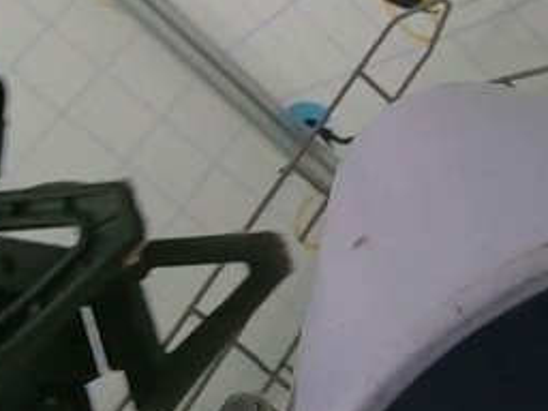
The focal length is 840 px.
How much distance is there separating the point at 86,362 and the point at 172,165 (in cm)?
66.3

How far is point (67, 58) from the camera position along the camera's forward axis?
912mm

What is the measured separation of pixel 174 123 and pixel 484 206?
89.3cm

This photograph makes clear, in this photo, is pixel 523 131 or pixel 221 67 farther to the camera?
pixel 221 67

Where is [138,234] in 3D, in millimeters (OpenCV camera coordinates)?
(-31, 6, 195)

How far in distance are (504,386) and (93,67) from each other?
2.722 ft

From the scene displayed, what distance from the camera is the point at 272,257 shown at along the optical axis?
28.3cm

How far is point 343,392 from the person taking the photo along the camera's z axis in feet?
0.24

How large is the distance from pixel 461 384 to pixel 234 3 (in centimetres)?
75.0

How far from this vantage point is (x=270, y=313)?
998 mm

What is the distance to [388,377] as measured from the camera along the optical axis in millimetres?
68

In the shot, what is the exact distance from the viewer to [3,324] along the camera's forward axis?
0.20 metres

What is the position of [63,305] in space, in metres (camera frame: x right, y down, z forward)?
(-0.049, 0.023, 0.195)

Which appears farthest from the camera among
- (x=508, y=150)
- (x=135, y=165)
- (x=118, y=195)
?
(x=135, y=165)

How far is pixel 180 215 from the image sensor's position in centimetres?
95.7

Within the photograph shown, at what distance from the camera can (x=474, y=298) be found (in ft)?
0.21

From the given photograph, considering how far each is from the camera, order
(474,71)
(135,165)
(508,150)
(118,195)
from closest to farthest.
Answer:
(508,150) → (118,195) → (474,71) → (135,165)

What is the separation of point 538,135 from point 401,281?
0.108 ft

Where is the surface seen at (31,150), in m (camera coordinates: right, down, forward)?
(-0.259, -0.059, 0.890)

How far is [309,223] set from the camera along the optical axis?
3.341 feet
